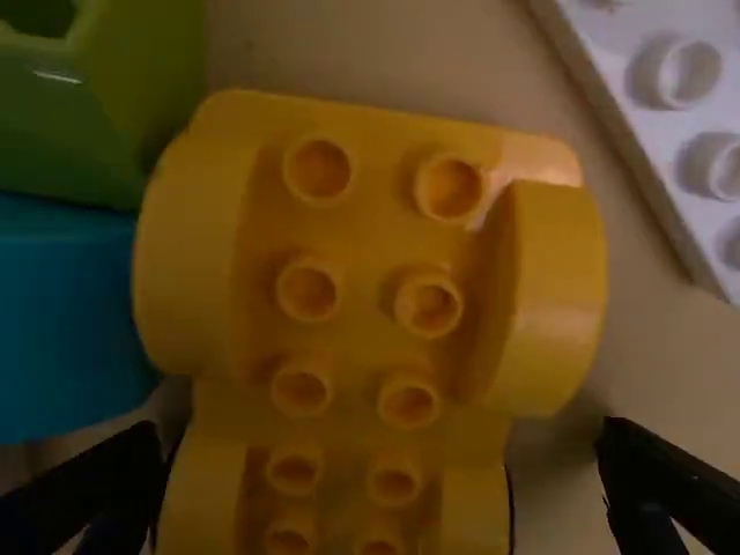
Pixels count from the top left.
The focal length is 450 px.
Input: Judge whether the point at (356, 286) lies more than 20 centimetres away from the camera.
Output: Nope
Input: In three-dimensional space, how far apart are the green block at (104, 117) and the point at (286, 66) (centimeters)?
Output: 3.2 centimetres
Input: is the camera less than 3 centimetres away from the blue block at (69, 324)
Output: Nope
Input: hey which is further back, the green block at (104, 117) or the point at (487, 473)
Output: The point at (487, 473)
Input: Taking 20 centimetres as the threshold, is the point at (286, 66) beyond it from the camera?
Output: Nope
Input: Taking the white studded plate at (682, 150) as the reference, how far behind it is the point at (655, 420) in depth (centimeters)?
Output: 2.9 centimetres
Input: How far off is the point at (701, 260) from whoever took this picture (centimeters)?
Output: 7.6 centimetres
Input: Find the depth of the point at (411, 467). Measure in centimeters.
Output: 7.0 centimetres
